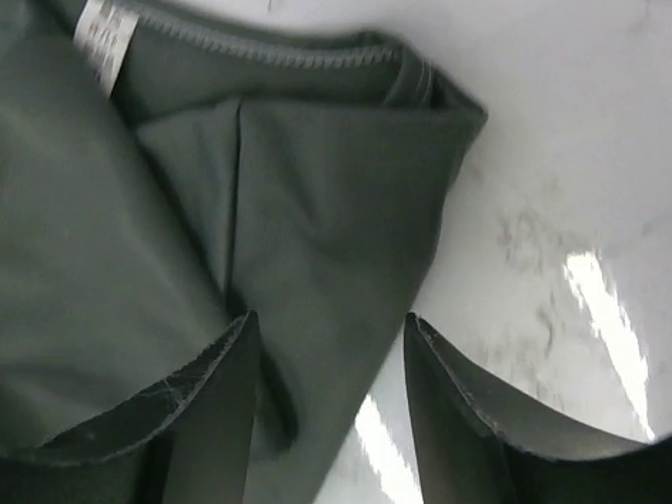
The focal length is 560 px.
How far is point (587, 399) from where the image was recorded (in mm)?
170

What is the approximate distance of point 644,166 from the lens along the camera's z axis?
0.156 meters

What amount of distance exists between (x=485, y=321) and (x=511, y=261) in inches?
0.81

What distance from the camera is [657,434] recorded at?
0.166 metres

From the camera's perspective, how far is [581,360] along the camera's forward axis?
168 millimetres

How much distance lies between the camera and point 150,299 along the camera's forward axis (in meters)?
0.196

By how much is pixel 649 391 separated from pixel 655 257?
0.040 m

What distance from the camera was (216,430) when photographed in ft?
0.313

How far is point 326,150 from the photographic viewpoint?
0.557 ft

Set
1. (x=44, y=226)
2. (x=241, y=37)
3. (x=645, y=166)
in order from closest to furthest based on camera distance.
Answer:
(x=645, y=166) < (x=241, y=37) < (x=44, y=226)

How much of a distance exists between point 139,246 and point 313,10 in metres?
0.097

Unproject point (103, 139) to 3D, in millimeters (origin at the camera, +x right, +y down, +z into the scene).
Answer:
(-79, -38, 190)

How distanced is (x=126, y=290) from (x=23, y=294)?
0.047 metres

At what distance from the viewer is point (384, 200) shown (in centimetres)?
16.7

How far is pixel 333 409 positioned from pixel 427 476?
0.248 feet

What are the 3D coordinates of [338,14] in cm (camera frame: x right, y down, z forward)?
(0.1, -7.3, 17.1)

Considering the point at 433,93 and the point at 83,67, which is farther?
the point at 83,67

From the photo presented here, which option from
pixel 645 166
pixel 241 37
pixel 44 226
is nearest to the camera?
pixel 645 166

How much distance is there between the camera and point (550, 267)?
16.7cm

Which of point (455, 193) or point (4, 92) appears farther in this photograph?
point (4, 92)

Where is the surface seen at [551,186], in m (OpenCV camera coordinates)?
(0.063, -0.019, 0.163)

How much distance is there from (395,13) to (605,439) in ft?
0.446

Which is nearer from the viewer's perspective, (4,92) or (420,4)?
(420,4)
